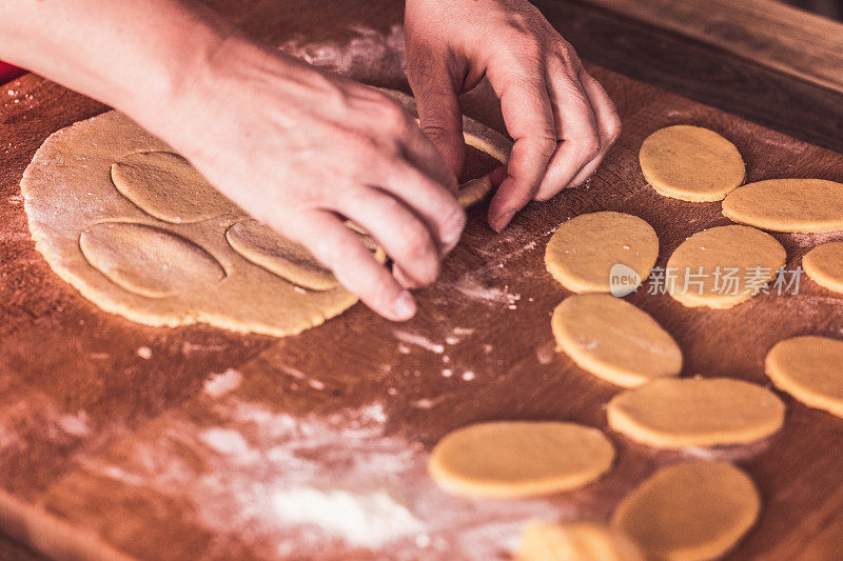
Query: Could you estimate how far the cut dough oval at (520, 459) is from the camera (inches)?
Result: 23.1 in
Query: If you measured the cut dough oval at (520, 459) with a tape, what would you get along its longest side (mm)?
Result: 85 mm
